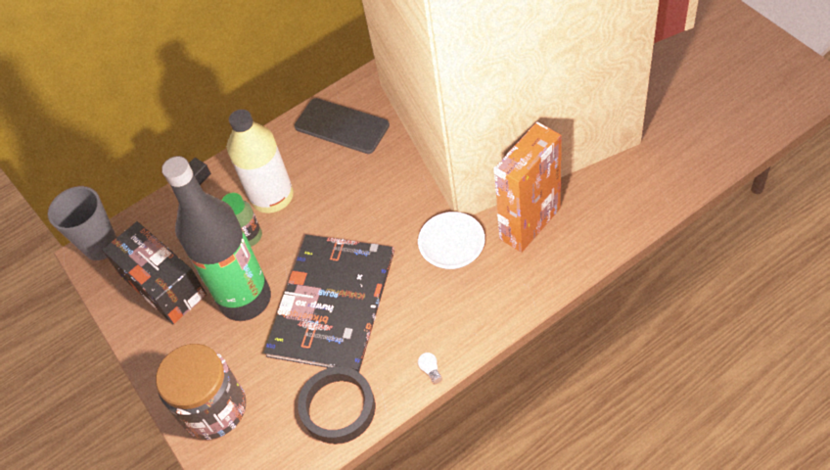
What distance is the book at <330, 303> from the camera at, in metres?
I'd estimate 1.31m.
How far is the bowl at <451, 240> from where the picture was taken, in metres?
Estimated at 1.35m.
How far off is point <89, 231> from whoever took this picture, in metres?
Depth: 1.34m.
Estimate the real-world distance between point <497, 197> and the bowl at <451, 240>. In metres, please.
Approximately 0.12m.
